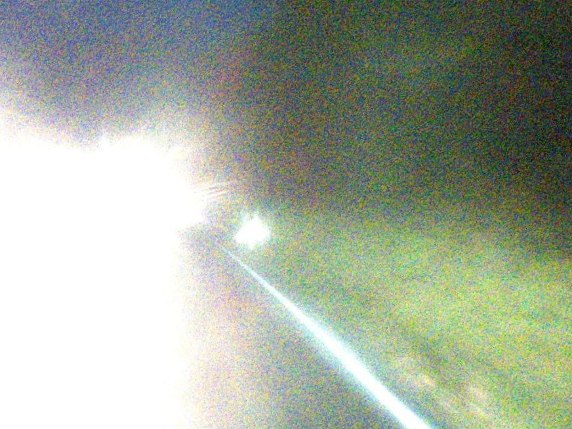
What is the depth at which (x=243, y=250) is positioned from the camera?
32085mm

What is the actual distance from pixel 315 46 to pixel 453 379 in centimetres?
2065

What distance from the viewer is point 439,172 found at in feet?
84.0

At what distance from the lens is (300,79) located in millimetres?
52025

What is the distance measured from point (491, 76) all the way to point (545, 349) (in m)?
9.63

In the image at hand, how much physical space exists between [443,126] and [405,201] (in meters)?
1.87

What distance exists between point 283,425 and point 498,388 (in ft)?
6.88

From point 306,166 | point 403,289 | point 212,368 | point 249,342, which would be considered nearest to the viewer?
point 212,368

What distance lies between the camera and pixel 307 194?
39.6m

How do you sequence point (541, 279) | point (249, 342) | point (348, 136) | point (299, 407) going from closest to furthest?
point (299, 407) → point (249, 342) → point (541, 279) → point (348, 136)

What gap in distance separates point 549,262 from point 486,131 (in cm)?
773

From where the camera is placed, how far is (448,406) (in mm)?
8343

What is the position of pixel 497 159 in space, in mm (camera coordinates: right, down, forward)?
(4346, -1087, 22168)

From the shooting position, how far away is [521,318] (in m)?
11.6

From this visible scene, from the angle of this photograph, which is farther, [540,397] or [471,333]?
[471,333]

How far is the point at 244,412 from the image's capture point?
25.4ft

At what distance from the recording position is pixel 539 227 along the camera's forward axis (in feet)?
48.8

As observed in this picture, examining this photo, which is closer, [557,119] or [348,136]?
[557,119]

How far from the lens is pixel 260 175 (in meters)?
69.8

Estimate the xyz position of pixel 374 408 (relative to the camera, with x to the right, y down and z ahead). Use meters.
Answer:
(0.66, 1.39, 8.02)

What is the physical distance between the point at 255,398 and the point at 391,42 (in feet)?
74.8

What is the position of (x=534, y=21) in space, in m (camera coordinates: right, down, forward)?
(3.99, -2.95, 17.29)
